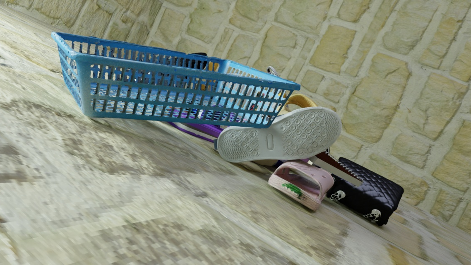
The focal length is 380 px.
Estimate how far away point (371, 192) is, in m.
0.796
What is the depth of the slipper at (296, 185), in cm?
69.6
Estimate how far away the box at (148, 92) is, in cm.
85.4
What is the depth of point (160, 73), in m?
0.595
